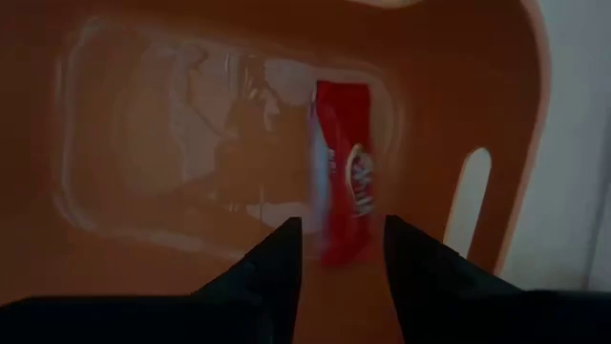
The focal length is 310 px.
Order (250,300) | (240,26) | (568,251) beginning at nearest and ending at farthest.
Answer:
(250,300), (240,26), (568,251)

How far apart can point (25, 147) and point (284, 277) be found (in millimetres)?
149

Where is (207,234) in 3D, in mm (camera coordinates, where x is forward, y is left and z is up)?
(162, 53, -31)

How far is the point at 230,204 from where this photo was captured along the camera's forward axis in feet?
0.53

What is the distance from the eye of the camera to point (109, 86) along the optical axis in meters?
0.16

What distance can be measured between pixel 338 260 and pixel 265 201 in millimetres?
48

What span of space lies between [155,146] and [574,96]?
0.22m

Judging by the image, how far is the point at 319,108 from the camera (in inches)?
5.70

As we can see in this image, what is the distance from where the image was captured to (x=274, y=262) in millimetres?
71

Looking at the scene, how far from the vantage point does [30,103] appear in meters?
0.14

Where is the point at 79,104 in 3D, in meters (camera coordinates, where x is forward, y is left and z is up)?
(0.155, 0.116, 0.035)

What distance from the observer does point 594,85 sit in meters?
0.16

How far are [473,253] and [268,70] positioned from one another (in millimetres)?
120

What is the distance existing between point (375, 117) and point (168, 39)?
0.11m

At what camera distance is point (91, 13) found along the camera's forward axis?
14.7cm

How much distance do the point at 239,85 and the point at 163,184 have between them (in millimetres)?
65

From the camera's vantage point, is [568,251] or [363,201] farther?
[568,251]

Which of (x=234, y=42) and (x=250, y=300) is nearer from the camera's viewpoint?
(x=250, y=300)

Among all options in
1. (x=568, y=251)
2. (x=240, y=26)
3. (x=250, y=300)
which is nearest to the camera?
(x=250, y=300)

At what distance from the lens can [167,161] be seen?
161 mm

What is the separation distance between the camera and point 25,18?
5.05 inches

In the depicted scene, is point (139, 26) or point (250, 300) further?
point (139, 26)

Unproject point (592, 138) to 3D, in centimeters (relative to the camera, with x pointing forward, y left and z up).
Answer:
(16.2, -14.8, 1.9)
